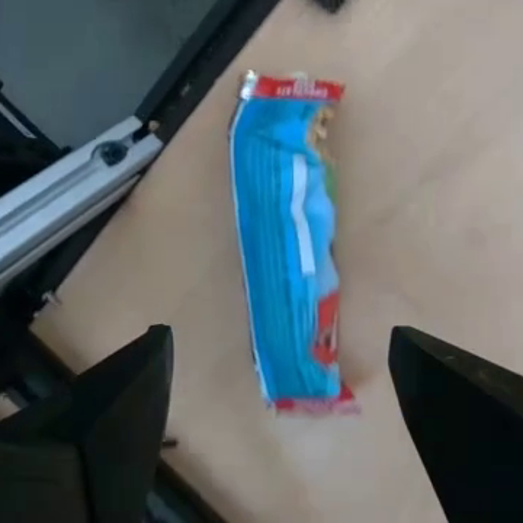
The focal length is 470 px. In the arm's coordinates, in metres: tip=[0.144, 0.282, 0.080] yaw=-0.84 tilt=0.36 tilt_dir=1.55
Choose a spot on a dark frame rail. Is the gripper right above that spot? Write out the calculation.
Dark frame rail: at (192, 90)
Spot straight below the gripper: (312, 298)
Error right in the image ≈ -0.052 m
Error up in the image ≈ 0.079 m
Image right, in the arm's axes = (cos(yaw), sin(yaw)) = (cos(-0.84), sin(-0.84)) = (0.667, -0.745)
Image up, in the arm's axes = (-sin(yaw), cos(yaw)) = (0.745, 0.667)
Move = error right × image right + error up × image up = -0.052 × (0.667, -0.745) + 0.079 × (0.745, 0.667) = (0.024, 0.091) m
Target = tip + move = (0.144, 0.282) + (0.024, 0.091) = (0.168, 0.373) m
Distance to move = √(0.024² + 0.091²) = 0.094 m
Lined up (within 0.02 m)? 0.094 ≥ 0.02, so no
